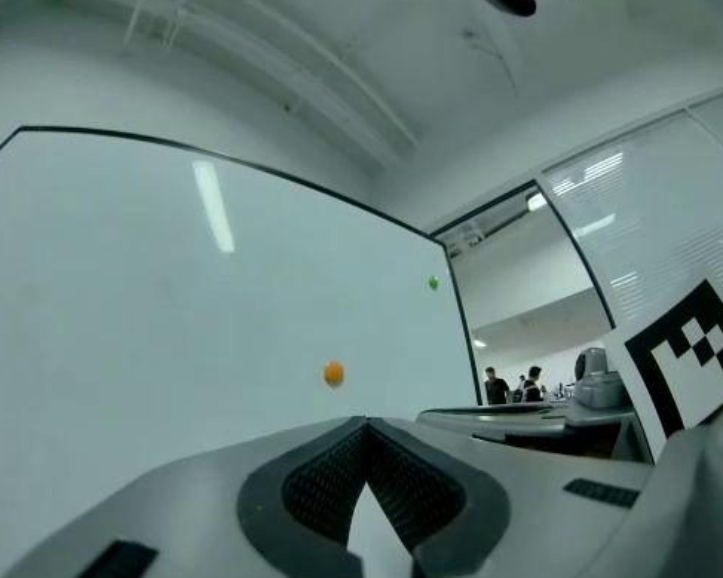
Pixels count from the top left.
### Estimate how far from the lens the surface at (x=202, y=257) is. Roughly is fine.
28 centimeters

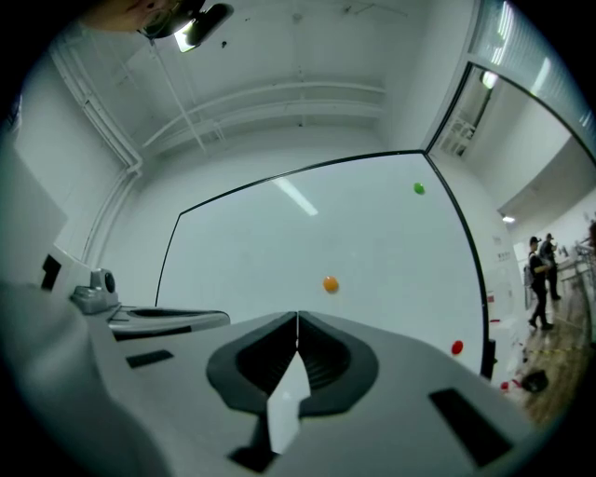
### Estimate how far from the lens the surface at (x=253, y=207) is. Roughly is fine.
47 centimeters

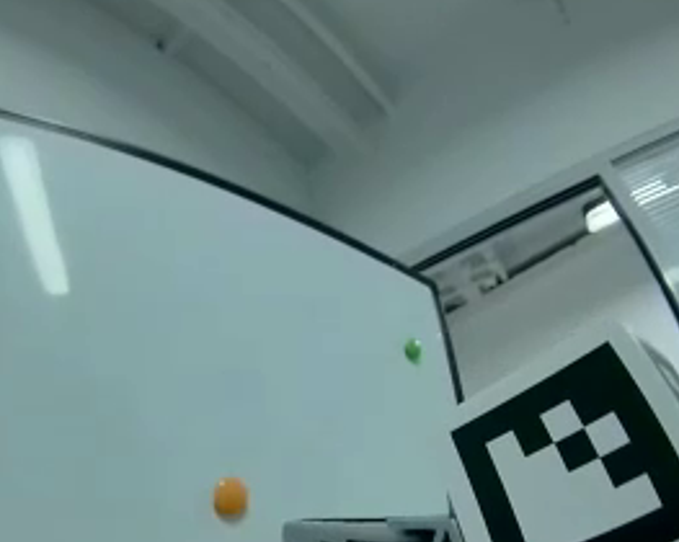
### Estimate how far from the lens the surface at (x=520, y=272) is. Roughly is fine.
332 centimeters

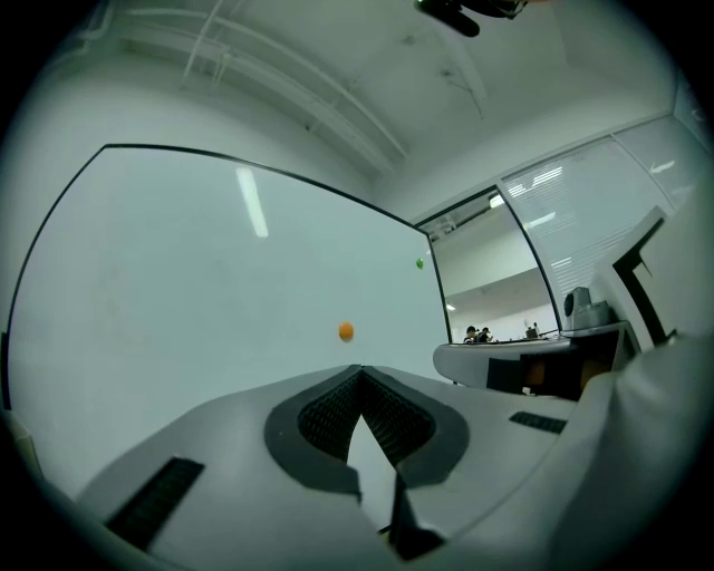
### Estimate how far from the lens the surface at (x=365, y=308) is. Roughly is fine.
36 centimeters

